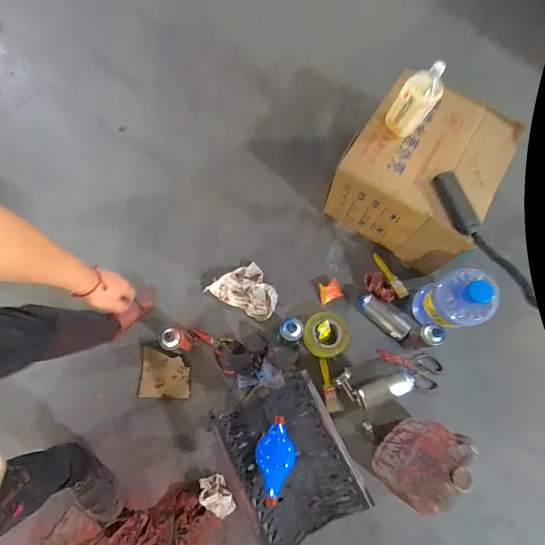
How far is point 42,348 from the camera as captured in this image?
632mm

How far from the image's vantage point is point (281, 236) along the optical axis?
1.191 metres

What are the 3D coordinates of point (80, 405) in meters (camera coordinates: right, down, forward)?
(-0.578, 0.401, 0.985)

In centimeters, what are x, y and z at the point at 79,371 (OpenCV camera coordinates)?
(-59.7, 30.5, 100.9)

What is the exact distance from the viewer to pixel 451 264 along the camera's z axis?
3.539 feet

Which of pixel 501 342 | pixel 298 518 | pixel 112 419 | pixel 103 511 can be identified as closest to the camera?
pixel 298 518

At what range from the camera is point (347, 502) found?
71.0cm

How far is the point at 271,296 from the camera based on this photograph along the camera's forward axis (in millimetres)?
1085

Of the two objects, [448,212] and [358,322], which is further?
[358,322]

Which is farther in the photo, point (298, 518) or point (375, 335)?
point (375, 335)

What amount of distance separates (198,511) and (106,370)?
485 mm

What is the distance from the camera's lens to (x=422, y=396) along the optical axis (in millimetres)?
1054

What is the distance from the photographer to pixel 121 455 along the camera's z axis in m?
0.948

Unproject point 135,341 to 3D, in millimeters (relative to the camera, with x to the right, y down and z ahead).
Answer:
(-437, 220, 1044)

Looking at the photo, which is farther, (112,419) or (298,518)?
(112,419)

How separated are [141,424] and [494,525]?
3.457ft

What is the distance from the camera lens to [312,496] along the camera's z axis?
0.726m

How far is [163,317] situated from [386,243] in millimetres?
795

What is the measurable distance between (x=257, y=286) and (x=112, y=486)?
69.0 centimetres

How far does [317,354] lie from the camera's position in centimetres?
101.7

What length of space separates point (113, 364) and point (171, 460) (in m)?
0.339

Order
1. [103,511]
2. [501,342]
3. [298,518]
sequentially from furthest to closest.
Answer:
1. [501,342]
2. [103,511]
3. [298,518]

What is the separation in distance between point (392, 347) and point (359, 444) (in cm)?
31.0
